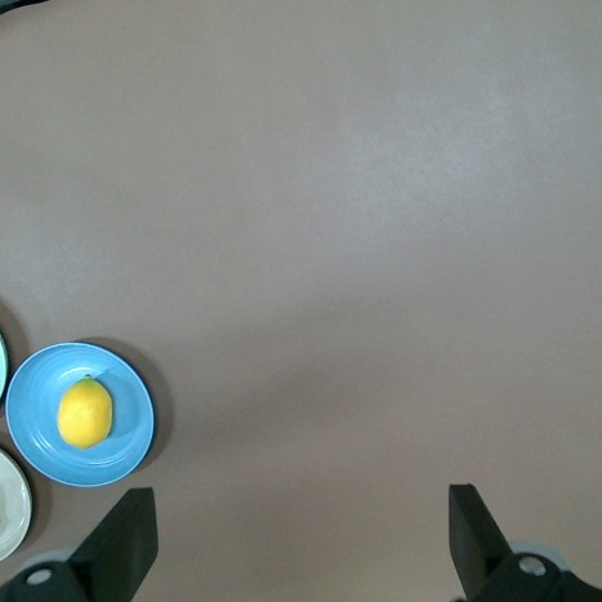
Judging by the image, how wide do you think the lemon located at (85, 406) is? Give it in millimeters. Just the number. -> 78
I want to know how far the blue plate located at (43, 379) is from the camera. Give it in millimeters. Just the number. -> 667
The lemon located at (85, 406) and the blue plate located at (43, 379): distance? Give it in millimeters. Just the number. -> 100
